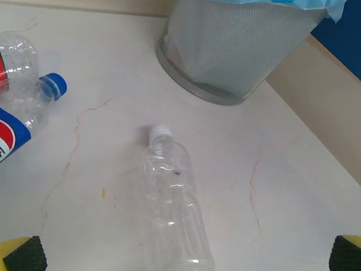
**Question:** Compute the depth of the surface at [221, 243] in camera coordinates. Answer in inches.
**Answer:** 13.7

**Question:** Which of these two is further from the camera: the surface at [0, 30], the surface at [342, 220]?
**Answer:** surface at [342, 220]

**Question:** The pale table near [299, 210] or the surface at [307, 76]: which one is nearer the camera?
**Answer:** pale table near [299, 210]

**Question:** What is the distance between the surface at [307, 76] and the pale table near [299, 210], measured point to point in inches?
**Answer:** 13.6

